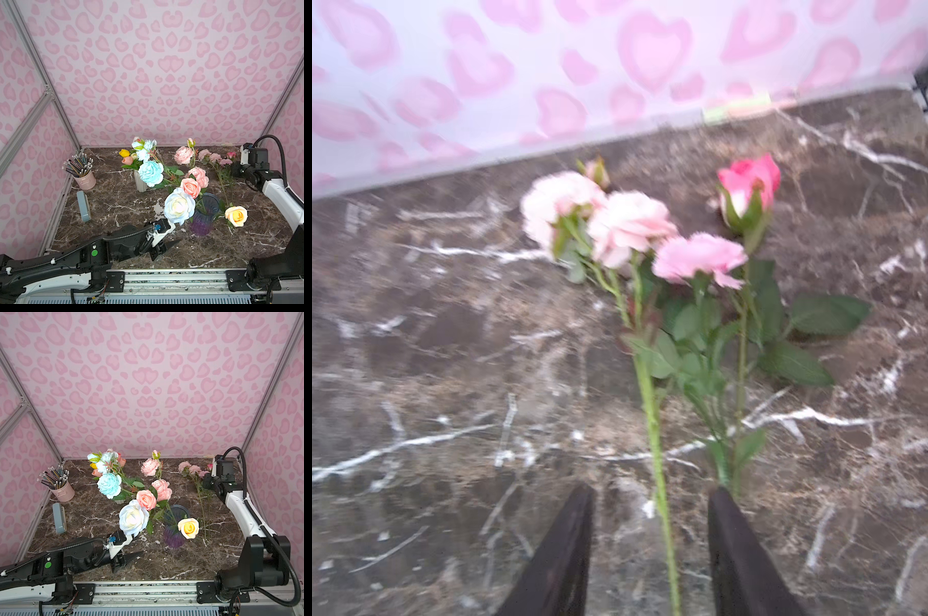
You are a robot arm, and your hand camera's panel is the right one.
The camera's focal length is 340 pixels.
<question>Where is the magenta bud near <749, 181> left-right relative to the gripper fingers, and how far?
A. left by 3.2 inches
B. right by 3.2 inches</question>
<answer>B. right by 3.2 inches</answer>
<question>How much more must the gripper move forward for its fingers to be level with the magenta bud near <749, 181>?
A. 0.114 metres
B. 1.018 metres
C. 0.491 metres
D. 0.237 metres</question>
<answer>D. 0.237 metres</answer>
